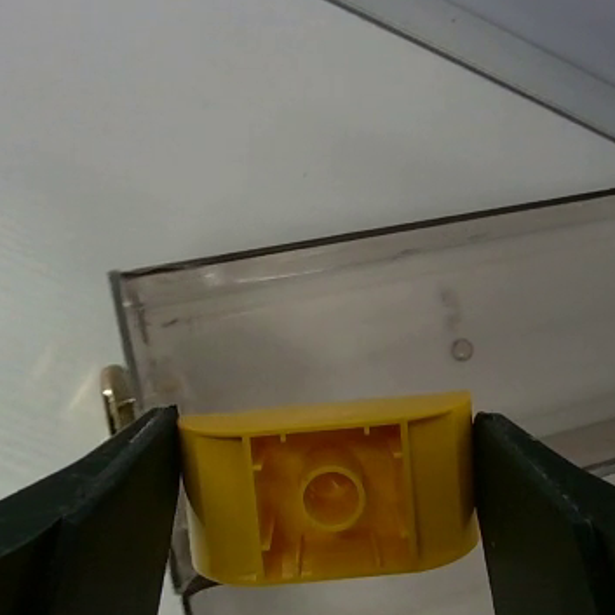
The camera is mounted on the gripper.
fingertips—the yellow brick located at (x=331, y=490) distance in inches?
Answer:
0.9
